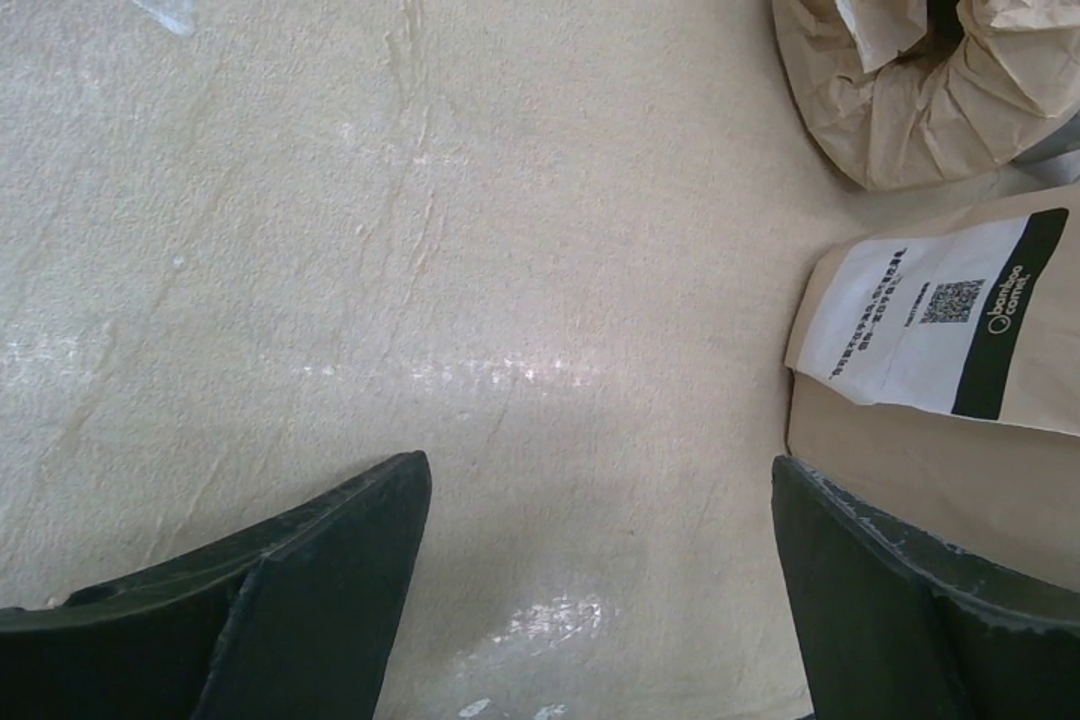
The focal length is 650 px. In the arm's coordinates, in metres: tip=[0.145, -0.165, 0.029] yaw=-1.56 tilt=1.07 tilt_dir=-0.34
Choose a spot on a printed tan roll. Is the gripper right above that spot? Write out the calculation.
Printed tan roll: pixel (926, 108)
Spot straight below the gripper: (544, 466)
Offset right in the image ≈ 0.103 m
Offset up in the image ≈ 0.110 m
Image right, in the arm's axes = (cos(yaw), sin(yaw)) = (cos(-1.56), sin(-1.56)) = (0.011, -1.000)
Image up, in the arm's axes = (-sin(yaw), cos(yaw)) = (1.000, 0.011)
Move = offset right × image right + offset up × image up = 0.103 × (0.011, -1.000) + 0.110 × (1.000, 0.011) = (0.111, -0.102) m
Goal = tip + move = (0.145, -0.165) + (0.111, -0.102) = (0.256, -0.267) m
Length of the move = √(0.111² + (-0.102)²) = 0.151 m
Lined up (within 0.02 m)? 0.151 ≥ 0.02, so no
